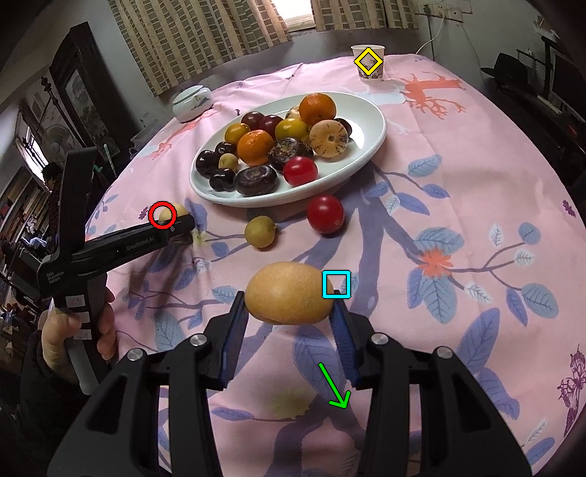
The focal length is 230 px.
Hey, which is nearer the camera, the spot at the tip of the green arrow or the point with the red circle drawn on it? The spot at the tip of the green arrow
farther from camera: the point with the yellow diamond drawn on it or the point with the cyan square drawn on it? The point with the yellow diamond drawn on it
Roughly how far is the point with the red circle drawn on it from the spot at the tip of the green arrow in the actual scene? 25.2 cm
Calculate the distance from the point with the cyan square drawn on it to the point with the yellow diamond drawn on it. 44.8 cm
